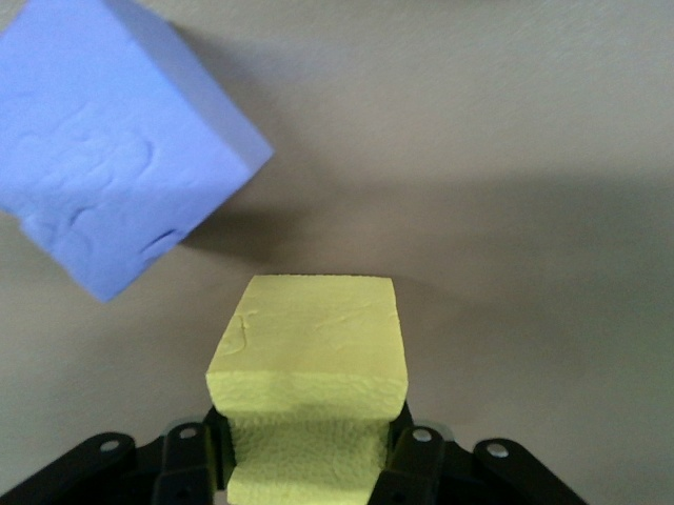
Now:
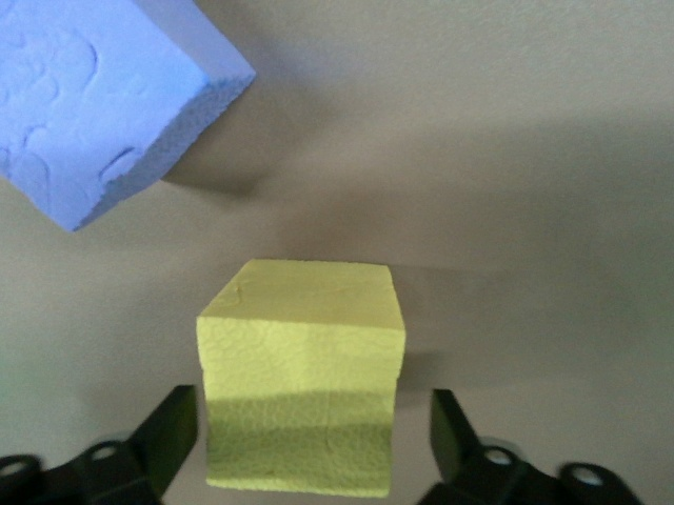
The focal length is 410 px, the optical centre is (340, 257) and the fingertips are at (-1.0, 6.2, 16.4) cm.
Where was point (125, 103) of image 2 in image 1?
[173, 192]
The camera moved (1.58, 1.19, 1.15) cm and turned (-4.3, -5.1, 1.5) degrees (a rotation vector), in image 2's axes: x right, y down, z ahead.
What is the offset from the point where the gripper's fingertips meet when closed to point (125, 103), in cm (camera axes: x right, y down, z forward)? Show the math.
In image 1: (173, 192)
Lens distortion: small
With the camera's turn undone = (173, 192) rotated by (4.3, 5.1, -1.5) degrees = (210, 166)
Disparity in x = 210 - 125 = 85 px
Pixels from centre = 210 - 340 = -130 px
Depth = (focal length * move right - pixels from centre * move ahead) / disparity = (410 * 1.58 - (-130) * 1.15) / 85 = (647.8 - (-149.5)) / 85 = 797.3 / 85 = 9.4 cm
Right of the camera = (x - centre x) * depth / focal length = (125 - 340) * 9.4 / 410 = -4.9 cm
Down from the camera = (y - centre y) * depth / focal length = (103 - 257) * 9.4 / 410 = -3.5 cm
From the fingertips = (right, down, depth) - fingertips = (-4.9, -3.5, 9.4) - (-1.0, 6.2, 16.4) = (-3.9, -9.7, -7.0) cm
Between the fingers? no
